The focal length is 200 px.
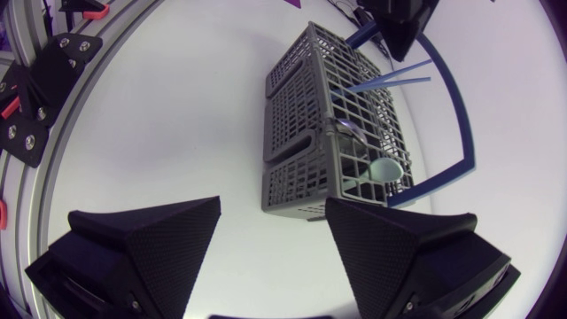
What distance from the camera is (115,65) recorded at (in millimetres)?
183

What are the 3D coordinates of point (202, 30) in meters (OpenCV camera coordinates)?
(-0.121, -0.198, 0.278)

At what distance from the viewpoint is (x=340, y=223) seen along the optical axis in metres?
0.092

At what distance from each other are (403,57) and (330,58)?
0.264ft

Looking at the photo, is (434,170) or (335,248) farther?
(434,170)

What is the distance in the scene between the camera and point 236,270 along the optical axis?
0.182m

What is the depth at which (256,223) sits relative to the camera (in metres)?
0.215

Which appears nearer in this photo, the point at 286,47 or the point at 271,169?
the point at 271,169

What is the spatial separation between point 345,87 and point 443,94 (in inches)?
27.47

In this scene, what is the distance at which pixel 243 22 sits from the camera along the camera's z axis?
0.338m

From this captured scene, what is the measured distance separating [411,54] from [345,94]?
2.805ft

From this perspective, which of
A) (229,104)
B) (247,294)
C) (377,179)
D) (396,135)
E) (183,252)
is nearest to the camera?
(183,252)

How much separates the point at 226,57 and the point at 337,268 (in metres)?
0.358

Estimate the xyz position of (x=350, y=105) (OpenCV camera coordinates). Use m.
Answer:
(0.071, -0.041, 0.178)

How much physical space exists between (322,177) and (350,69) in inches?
5.41

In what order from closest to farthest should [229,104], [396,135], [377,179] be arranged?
1. [377,179]
2. [396,135]
3. [229,104]

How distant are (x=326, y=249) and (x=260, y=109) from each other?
21.7 cm

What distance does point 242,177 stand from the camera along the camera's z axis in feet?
0.745

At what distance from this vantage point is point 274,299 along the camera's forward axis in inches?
7.36

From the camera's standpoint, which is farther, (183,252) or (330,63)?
(330,63)

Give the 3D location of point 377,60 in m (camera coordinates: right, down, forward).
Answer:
(0.429, -0.372, 0.708)

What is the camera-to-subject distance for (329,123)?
0.500 ft

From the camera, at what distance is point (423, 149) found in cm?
61.1
